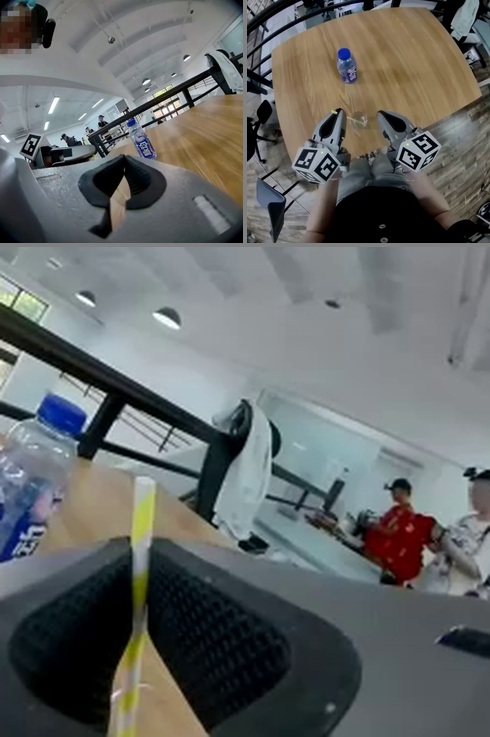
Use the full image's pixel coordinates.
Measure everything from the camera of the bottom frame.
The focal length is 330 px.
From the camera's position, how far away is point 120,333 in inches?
239.44

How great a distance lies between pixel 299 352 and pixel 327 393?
859mm

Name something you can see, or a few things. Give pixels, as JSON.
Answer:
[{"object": "straw", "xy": [139, 586]}]

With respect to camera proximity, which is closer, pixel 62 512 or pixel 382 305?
pixel 62 512

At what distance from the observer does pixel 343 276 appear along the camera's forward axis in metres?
4.147

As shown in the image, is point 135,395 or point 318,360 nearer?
point 135,395

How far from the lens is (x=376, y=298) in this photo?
4.347 meters

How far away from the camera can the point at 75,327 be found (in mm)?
6080

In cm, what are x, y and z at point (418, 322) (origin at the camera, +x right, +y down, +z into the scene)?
(263.3, -219.9, 442.9)

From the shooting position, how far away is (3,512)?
0.214m

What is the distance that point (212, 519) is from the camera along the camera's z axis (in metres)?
1.197

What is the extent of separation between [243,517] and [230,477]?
158 millimetres

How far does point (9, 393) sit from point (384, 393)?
273.42 inches

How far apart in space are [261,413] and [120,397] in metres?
0.567

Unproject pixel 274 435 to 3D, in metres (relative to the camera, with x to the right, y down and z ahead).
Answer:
(0.128, -0.228, 1.424)

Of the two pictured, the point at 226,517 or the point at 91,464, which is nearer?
the point at 91,464

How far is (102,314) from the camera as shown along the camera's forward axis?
6.121 m

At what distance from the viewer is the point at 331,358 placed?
17.553 feet
